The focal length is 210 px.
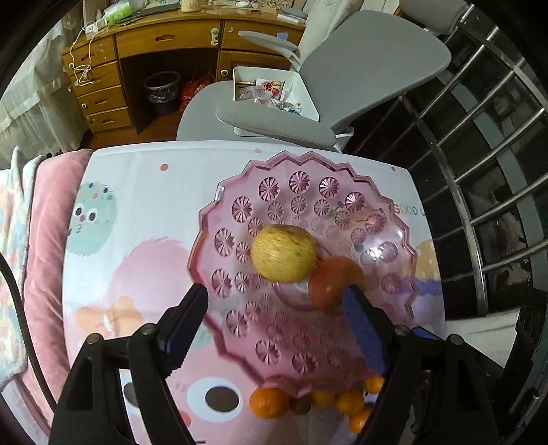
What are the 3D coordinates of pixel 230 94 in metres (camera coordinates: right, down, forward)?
(-0.156, -0.504, 0.642)

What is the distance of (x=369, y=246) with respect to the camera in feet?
0.907

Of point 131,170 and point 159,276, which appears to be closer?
point 159,276

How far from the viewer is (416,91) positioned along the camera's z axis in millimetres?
434

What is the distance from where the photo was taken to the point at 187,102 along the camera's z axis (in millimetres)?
1054

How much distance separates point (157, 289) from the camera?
0.220 m

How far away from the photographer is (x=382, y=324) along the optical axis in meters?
0.077

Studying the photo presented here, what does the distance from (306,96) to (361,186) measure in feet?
1.633

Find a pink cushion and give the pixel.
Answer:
(51, 223)

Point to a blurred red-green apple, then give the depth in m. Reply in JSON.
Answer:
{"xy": [334, 281], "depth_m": 0.216}

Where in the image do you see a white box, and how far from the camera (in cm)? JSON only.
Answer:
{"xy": [270, 88], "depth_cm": 62.0}

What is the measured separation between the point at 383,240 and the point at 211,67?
1310mm

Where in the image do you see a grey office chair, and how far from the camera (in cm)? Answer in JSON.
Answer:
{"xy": [343, 68], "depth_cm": 42.6}

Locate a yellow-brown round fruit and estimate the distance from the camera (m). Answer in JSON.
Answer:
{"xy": [283, 253], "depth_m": 0.201}

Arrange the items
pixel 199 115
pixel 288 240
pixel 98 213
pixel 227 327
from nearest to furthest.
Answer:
1. pixel 227 327
2. pixel 288 240
3. pixel 98 213
4. pixel 199 115

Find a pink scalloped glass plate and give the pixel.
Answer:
[294,191]

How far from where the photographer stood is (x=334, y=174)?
0.264 meters

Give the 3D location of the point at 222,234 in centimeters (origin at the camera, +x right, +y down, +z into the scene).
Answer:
(-5.2, 0.2, 21.2)

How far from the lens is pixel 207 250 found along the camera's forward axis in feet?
0.634

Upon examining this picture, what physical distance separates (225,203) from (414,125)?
0.630m

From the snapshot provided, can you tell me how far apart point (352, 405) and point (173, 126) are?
141.6cm

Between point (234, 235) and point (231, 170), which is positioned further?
point (231, 170)

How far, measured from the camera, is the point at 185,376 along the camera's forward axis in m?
0.191
